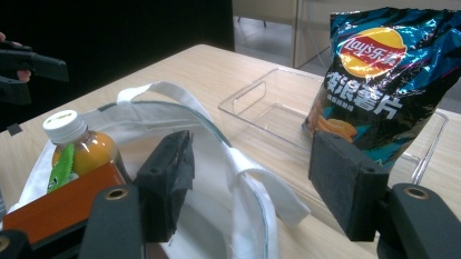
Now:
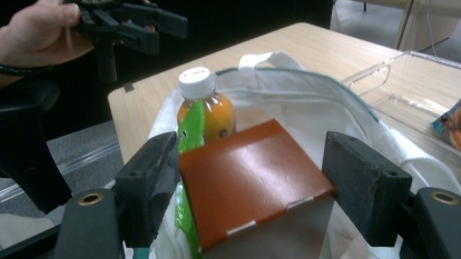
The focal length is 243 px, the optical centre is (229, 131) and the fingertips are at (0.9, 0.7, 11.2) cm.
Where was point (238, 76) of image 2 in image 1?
[120, 110]
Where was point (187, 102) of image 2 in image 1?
[60, 147]
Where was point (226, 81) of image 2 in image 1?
[111, 116]
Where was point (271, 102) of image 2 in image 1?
[156, 130]
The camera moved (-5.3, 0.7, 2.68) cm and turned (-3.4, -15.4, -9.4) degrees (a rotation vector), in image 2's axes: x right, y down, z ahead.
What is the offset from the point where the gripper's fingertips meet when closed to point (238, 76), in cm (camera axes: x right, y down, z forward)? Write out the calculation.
Match in image 1: (120, 110)
Lens distortion: small
Without the rotation = (120, 110) rotated by (3.4, 15.4, 9.4) degrees = (196, 86)
Parallax in x = 196 − 238 = -42 px
Pixels from centre = 196 − 229 = -33 px
Depth = (focal length × move right − pixels from centre × move ahead) ÷ parallax = (243 × (-5.3) − (-33) × 2.68) ÷ (-42) = (-1287.9 − (-88.44)) ÷ (-42) = -1199.46 ÷ (-42) = 28.6 cm
Right of the camera = (x − centre x) × depth ÷ focal length = (238 − 229) × 28.6 ÷ 243 = 1.1 cm
Down from the camera = (y − centre y) × depth ÷ focal length = (76 − 131) × 28.6 ÷ 243 = -6.5 cm
Offset = (right, down, depth) − fingertips = (1.1, -6.5, 28.6) − (0.9, 0.7, 11.2) = (0.2, -7.2, 17.4) cm
Would the fingertips close on that exact spot? no
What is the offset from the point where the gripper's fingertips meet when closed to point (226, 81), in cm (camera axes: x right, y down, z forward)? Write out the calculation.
Match in image 1: (111, 116)
Lens distortion: small
Without the rotation = (111, 116) rotated by (3.4, 15.4, 9.4) degrees = (188, 91)
Parallax in x = 188 − 226 = -38 px
Pixels from centre = 188 − 229 = -41 px
Depth = (focal length × move right − pixels from centre × move ahead) ÷ parallax = (243 × (-5.3) − (-41) × 2.68) ÷ (-38) = (-1287.9 − (-109.88)) ÷ (-38) = -1178.02 ÷ (-38) = 31.0 cm
Right of the camera = (x − centre x) × depth ÷ focal length = (226 − 229) × 31.0 ÷ 243 = -0.4 cm
Down from the camera = (y − centre y) × depth ÷ focal length = (81 − 131) × 31.0 ÷ 243 = -6.4 cm
Offset = (right, down, depth) − fingertips = (-0.4, -6.4, 31.0) − (0.9, 0.7, 11.2) = (-1.3, -7.1, 19.8) cm
Would the fingertips close on that exact spot? no
